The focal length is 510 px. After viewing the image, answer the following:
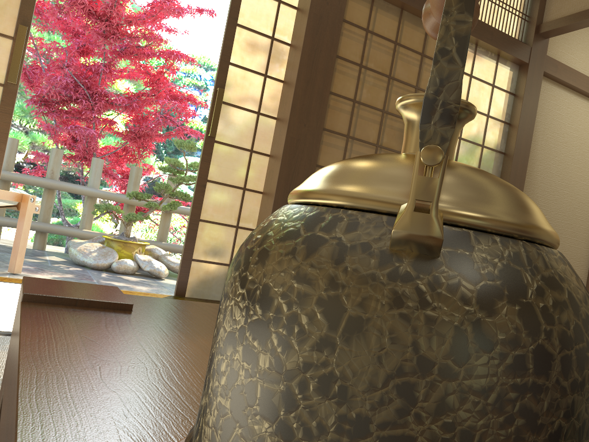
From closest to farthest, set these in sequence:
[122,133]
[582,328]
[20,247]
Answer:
[582,328], [20,247], [122,133]

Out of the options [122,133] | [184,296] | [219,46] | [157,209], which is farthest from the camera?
[219,46]

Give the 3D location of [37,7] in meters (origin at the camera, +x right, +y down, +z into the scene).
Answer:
(-2.91, -2.42, 5.78)

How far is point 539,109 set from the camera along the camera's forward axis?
4375 mm

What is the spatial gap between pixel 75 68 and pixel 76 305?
5.40 metres

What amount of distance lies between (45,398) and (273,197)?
9.39ft

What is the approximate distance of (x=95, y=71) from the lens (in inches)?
219

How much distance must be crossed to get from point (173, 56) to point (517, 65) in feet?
11.8

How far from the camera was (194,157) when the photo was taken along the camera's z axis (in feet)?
30.7

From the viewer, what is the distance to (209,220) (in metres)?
3.20

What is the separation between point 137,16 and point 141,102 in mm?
1019

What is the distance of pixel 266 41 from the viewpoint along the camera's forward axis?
10.8 feet

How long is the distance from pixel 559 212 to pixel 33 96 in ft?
17.7

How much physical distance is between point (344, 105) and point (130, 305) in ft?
9.87

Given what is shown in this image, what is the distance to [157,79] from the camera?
6.34 meters

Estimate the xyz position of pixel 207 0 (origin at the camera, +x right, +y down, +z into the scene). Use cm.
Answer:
(-160, -403, 935)

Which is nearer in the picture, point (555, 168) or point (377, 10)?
point (377, 10)

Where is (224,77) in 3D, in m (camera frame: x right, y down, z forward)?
(-0.44, -0.89, 3.18)

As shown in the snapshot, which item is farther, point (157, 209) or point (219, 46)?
point (219, 46)

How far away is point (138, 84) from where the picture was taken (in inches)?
351

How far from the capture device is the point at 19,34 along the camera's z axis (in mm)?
2611

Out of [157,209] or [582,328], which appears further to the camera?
[157,209]

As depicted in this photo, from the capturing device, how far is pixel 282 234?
0.67 feet
